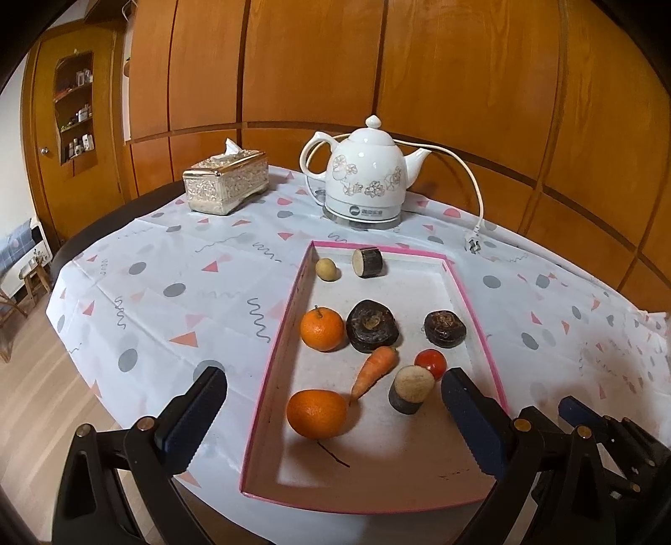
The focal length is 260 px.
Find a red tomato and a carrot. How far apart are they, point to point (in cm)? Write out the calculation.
Red tomato: at (430, 363), depth ≈ 19.7 cm
Carrot: at (374, 370), depth ≈ 19.8 cm
Difference across the image ≈ 4.7 cm
Depth difference = 19.8 − 19.7 = 0.1 cm
Distance = √(difference across the image² + depth difference²) = √(4.7² + 0.1²) = 4.7 cm
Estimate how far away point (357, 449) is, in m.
0.160
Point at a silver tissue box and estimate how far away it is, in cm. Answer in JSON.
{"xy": [227, 187], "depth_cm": 42.7}
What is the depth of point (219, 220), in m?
0.431
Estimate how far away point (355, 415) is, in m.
0.181
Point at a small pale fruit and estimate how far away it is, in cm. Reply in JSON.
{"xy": [326, 268], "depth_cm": 30.1}
